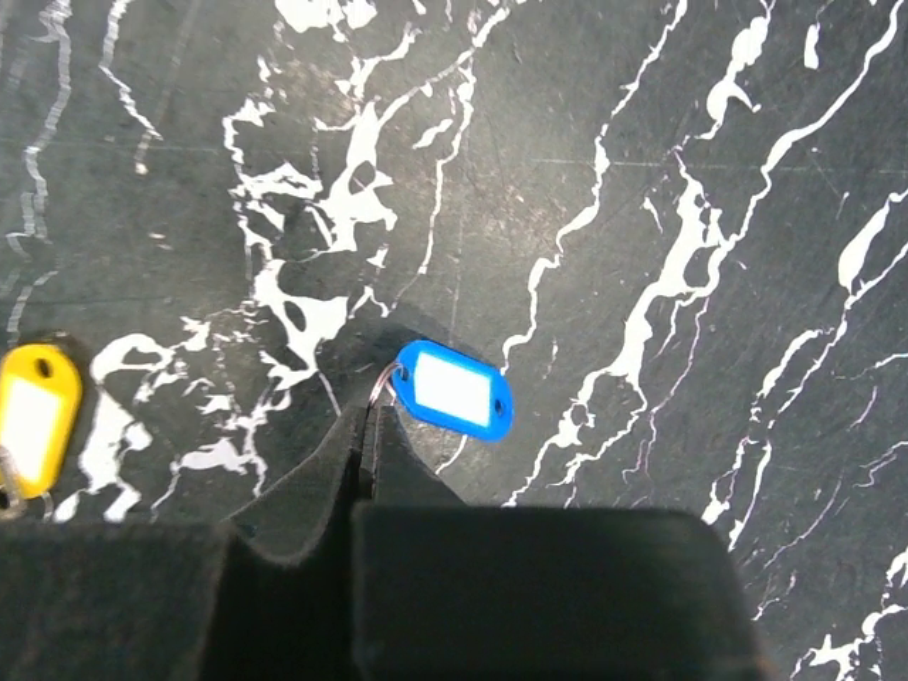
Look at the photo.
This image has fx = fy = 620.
If a robot asked for the rightmost of the blue-tagged key at (450, 389) and the yellow tag at (37, 386) picked the blue-tagged key at (450, 389), did it make a mistake? no
Is this statement true or false: the blue-tagged key at (450, 389) is not to the right of the yellow tag at (37, 386)? false
